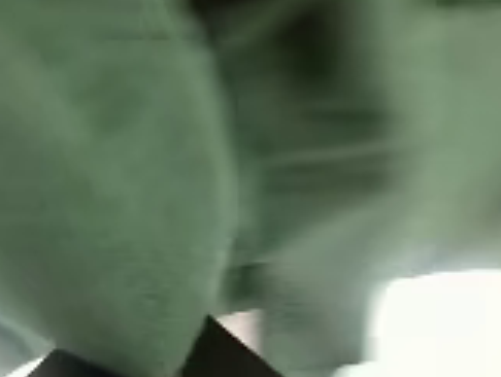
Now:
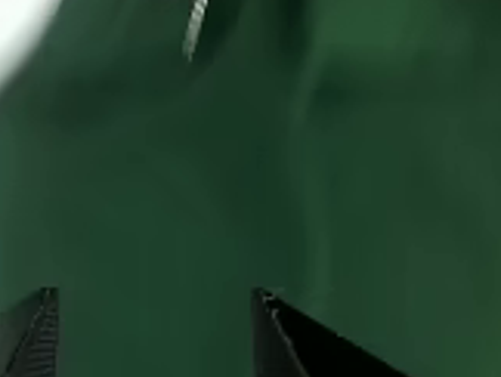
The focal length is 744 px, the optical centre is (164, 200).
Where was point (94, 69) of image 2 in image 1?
out of view
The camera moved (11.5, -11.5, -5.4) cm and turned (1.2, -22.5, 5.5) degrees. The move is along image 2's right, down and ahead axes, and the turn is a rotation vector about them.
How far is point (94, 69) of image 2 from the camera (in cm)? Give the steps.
Same point in image 1: out of view, so can't triangulate
Depth ~ 26.9 cm
